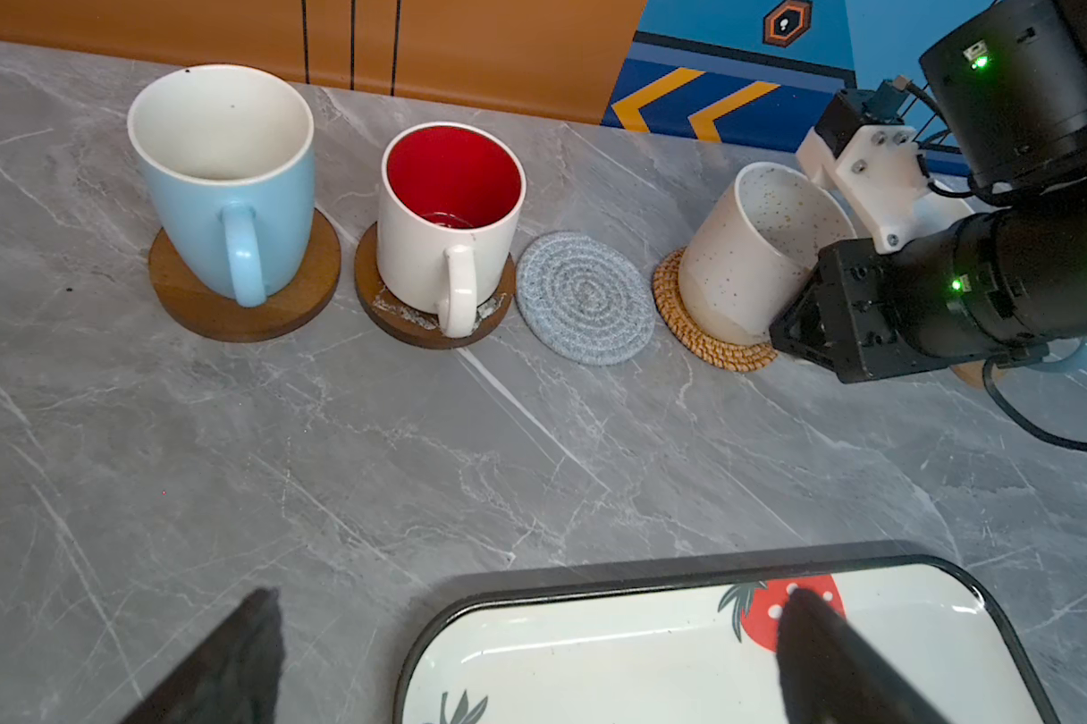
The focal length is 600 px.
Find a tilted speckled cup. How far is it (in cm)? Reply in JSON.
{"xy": [745, 258], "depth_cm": 37.6}
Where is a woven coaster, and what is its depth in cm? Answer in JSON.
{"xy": [695, 337], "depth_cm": 43.9}
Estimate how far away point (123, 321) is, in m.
0.34
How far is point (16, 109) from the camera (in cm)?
41.4
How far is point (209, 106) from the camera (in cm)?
31.9
